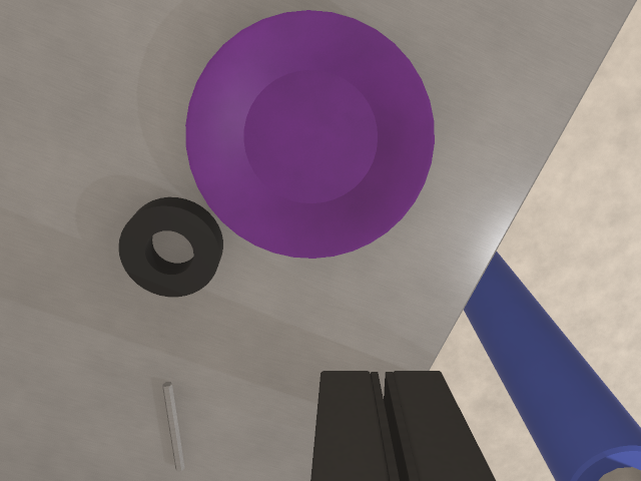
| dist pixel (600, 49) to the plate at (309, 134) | 19.2 centimetres |
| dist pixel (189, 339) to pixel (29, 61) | 21.4 centimetres |
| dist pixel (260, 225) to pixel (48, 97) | 15.4 centimetres |
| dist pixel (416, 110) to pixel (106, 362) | 29.4 centimetres |
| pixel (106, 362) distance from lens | 42.1 centimetres |
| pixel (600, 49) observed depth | 34.3 centimetres |
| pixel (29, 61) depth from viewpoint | 33.9 centimetres |
